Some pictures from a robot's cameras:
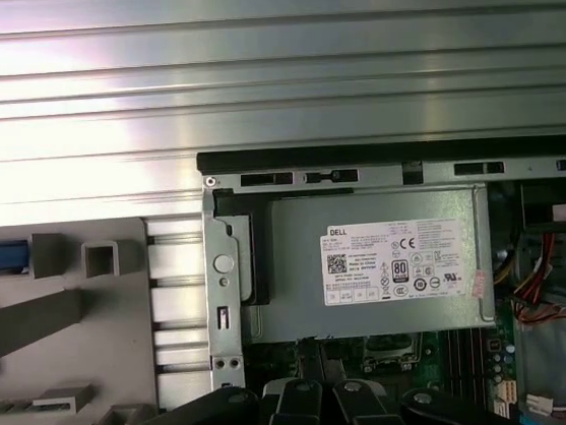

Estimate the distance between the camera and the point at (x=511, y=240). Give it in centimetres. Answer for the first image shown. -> 31.9 cm
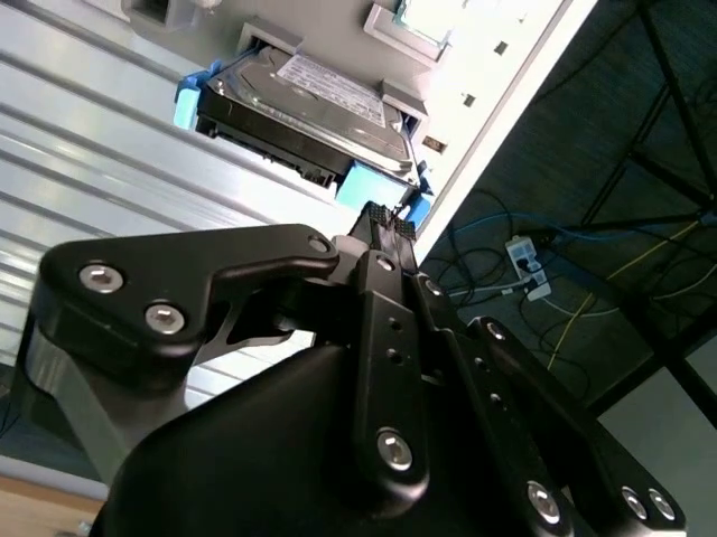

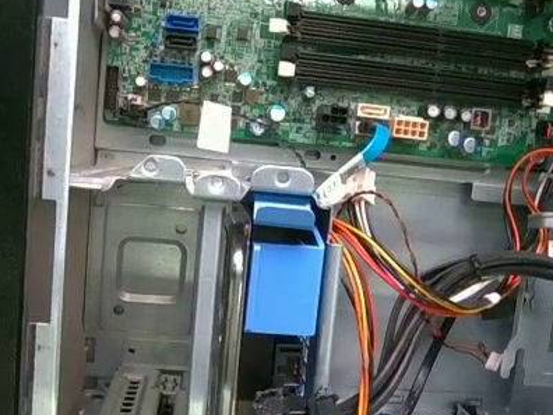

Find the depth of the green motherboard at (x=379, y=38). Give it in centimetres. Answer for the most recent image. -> 29.6 cm
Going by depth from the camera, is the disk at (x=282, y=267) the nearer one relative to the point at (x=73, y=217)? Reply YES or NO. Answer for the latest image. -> YES
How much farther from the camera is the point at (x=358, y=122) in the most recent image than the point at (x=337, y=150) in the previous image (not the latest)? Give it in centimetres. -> 10.8 cm
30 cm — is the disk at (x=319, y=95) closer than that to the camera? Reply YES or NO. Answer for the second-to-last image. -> YES
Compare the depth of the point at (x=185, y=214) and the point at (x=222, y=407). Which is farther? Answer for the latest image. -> the point at (x=185, y=214)
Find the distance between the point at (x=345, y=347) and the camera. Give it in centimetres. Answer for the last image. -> 32.3 cm
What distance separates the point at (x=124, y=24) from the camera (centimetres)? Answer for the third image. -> 28.1 cm
